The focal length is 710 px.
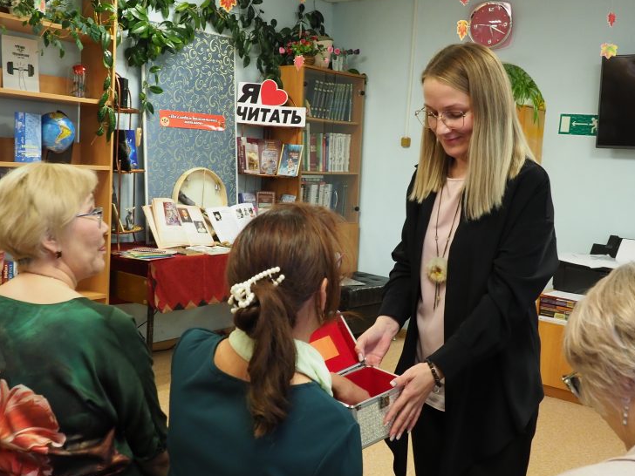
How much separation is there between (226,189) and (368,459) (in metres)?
2.36

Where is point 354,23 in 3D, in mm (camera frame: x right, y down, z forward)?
(303, -1767, 5823)

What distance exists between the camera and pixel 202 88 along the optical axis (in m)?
4.76

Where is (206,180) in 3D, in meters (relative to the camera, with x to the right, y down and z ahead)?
(-0.77, -0.40, 4.86)

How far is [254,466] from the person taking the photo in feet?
3.38

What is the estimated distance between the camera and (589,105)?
4789mm

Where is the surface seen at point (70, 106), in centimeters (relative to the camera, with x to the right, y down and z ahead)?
(-144, -77, 408)

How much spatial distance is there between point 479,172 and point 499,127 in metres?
0.11

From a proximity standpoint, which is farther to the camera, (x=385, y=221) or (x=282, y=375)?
(x=385, y=221)

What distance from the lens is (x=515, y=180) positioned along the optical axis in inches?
60.6

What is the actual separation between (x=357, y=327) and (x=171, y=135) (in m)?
1.88

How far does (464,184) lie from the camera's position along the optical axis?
5.27ft

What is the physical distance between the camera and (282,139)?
526cm

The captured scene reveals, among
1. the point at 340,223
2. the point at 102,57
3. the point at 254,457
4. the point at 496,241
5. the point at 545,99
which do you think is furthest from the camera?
the point at 545,99

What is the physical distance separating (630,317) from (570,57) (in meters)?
4.34

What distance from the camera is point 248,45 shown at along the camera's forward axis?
501 cm

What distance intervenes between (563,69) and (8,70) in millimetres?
3530

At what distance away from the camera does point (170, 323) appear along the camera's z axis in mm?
4852

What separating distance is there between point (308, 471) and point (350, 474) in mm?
63

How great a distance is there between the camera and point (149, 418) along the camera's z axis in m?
1.42

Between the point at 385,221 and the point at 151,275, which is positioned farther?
the point at 385,221

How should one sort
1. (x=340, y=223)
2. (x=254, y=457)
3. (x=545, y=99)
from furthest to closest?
(x=545, y=99) → (x=340, y=223) → (x=254, y=457)

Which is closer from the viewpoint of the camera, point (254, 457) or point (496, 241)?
point (254, 457)
